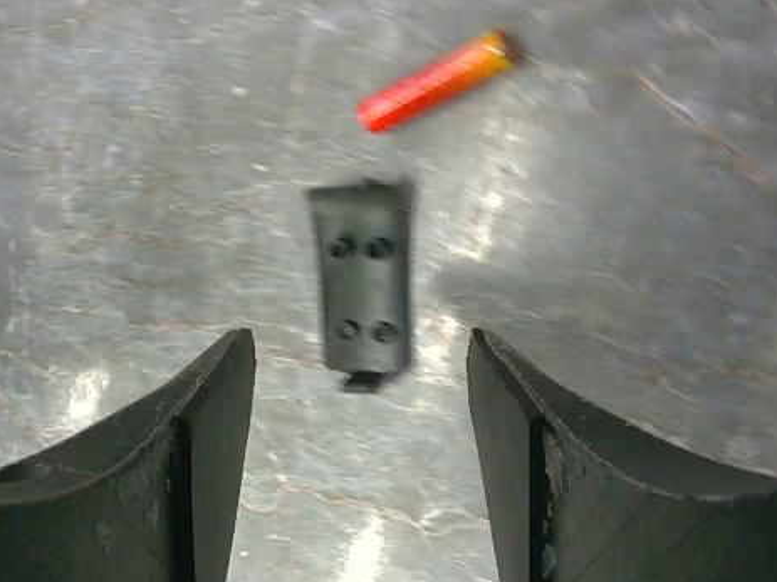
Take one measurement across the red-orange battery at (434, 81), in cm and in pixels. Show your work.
Real size ≈ 4.4 cm
Endpoints: (359, 119), (510, 44)
Size in the image = √((510 − 359)² + (119 − 44)²) = 169 px
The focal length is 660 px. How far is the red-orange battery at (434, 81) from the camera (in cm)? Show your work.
Distance from the camera = focal length × real size ÷ size in the image = 660 × 4.4 ÷ 169 = 17.2 cm
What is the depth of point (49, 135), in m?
0.263
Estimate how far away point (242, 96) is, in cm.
21.1
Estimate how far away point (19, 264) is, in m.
0.284
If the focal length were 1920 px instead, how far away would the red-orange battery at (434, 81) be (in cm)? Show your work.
Distance from the camera = focal length × real size ÷ size in the image = 1920 × 4.4 ÷ 169 = 50.0 cm
